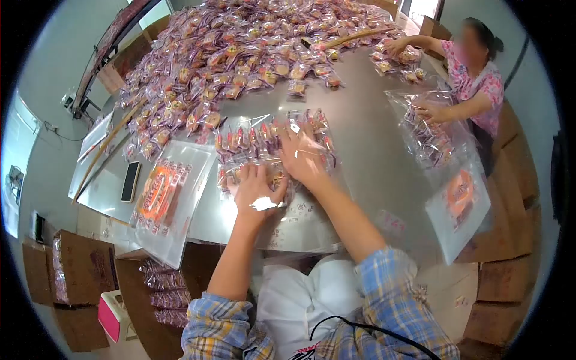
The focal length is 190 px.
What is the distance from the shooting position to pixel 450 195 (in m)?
0.433

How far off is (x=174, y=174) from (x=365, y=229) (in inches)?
22.75

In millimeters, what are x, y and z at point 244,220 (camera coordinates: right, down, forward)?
(-79, 84, 359)

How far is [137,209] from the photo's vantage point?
19.47 inches

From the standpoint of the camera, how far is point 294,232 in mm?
456

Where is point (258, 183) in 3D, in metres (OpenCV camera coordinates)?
(-0.058, 0.012, 0.419)

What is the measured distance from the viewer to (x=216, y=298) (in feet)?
0.886

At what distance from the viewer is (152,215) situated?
48.8 cm

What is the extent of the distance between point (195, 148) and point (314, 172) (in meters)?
0.423

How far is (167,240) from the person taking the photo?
45.6 cm

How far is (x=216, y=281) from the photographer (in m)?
0.291

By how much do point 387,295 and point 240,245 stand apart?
271mm

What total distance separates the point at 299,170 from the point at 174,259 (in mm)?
436

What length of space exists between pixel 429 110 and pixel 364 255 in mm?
598

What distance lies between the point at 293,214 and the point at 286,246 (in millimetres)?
86

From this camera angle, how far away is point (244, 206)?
14.76 inches

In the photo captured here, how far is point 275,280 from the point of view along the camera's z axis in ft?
1.535

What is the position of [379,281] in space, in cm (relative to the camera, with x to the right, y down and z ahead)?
(14.9, 16.2, 22.8)
